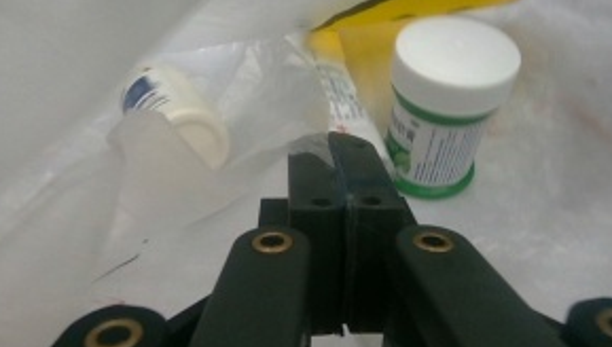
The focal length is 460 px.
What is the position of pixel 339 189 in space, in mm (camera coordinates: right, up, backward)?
(7, -3, -95)

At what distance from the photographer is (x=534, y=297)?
15.2 cm

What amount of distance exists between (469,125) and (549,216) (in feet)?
0.170

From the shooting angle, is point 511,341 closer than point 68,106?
Yes

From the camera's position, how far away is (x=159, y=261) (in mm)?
165

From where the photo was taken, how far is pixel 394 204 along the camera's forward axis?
0.294 ft

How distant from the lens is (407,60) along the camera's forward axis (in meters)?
0.156

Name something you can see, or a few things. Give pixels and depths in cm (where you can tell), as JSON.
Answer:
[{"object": "small tube", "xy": [172, 108]}, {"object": "jar", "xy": [445, 102], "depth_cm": 15.2}]

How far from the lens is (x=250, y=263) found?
0.074 m

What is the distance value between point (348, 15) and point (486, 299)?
226 millimetres

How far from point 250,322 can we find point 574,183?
17.2 cm

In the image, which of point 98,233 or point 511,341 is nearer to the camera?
point 511,341

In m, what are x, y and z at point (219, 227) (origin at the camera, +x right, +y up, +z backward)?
(-0.033, -0.021, -0.174)

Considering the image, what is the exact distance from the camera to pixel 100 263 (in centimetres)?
16.6

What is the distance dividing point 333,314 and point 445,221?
91 millimetres

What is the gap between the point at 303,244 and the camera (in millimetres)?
79

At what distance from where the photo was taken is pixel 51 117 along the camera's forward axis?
0.210m

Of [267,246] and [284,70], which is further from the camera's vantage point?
[284,70]
